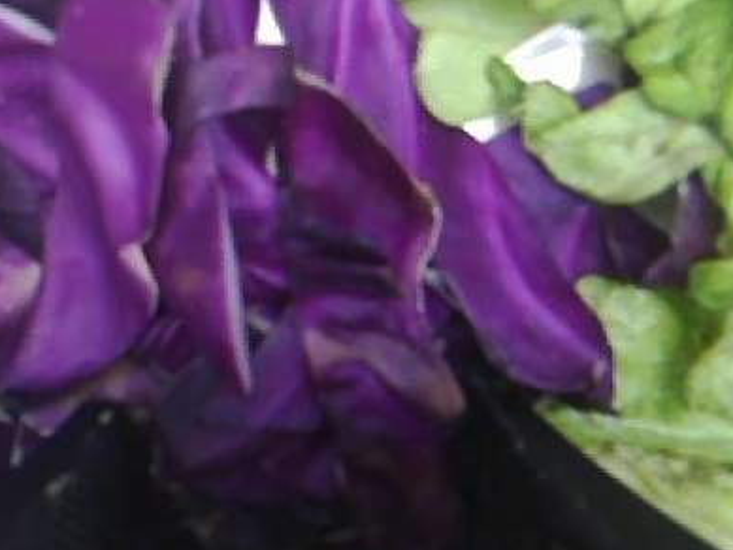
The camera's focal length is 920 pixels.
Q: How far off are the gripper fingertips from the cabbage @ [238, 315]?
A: 0.025 m, roughly.
